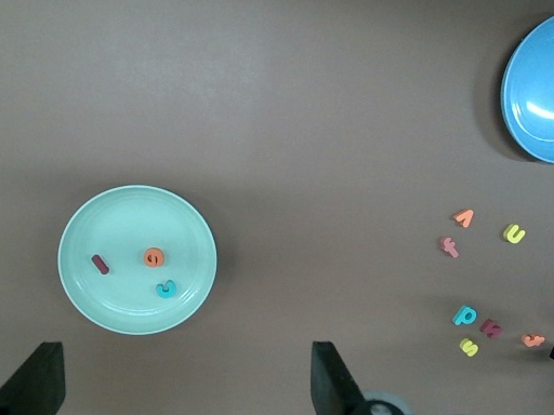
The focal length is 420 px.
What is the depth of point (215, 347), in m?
0.587
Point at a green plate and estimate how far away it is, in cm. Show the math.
Position in the image: (127, 221)
Opposite edges: (58, 259), (215, 259)
Apparent size = 215 - 58 = 157 px
True size: about 19.6 cm
Distance from the camera = focal length * true size / apparent size = 420 * 19.6 / 157 = 52.4 cm
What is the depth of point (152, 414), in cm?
59.7
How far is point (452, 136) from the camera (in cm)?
56.5
